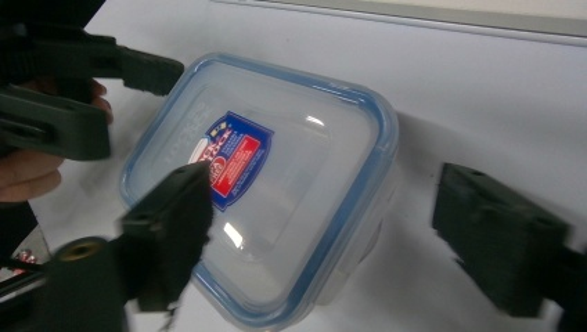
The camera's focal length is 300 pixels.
The spot at (182, 317) — depth?
166 mm
is the spot at (404, 219) behind the box at (269, 187) depth-wise
Answer yes or no.
yes
How far is the spot at (317, 42) from me, looking through this camera?
199 mm
what is distance of the spot at (295, 116) to the camera
116 mm
Depth-wise, which is further back, the spot at (241, 136) or the spot at (488, 204)?
the spot at (241, 136)
How long would a straight line from the spot at (241, 136) to the spot at (404, 219) be?
80 mm
I want to know how far the spot at (110, 93) is from the camera.
306 mm
Give an estimate of the distance between the spot at (110, 93) and the spot at (295, 116).
273 mm
